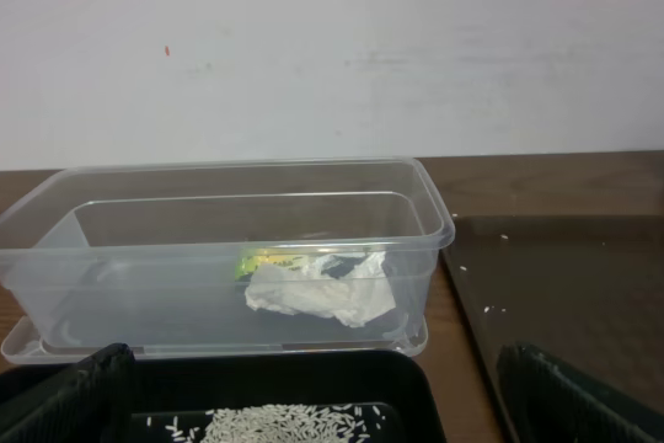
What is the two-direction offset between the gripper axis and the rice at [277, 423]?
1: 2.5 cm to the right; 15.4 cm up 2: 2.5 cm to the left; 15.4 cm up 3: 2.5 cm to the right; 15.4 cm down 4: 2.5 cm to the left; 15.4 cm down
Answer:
4
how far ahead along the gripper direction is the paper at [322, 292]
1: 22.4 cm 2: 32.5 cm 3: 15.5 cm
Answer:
3
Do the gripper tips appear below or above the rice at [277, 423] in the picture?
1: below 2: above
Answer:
2
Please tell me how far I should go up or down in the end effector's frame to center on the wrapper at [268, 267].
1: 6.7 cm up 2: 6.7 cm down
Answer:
2
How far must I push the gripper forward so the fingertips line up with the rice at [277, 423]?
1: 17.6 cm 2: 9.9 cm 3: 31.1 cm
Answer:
2
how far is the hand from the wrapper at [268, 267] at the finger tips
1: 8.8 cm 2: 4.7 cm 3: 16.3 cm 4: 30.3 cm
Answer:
3
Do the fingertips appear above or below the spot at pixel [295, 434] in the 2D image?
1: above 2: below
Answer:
1
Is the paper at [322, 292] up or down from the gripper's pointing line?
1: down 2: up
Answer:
1
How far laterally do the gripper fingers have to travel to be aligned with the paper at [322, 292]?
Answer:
0.4 cm to the right.
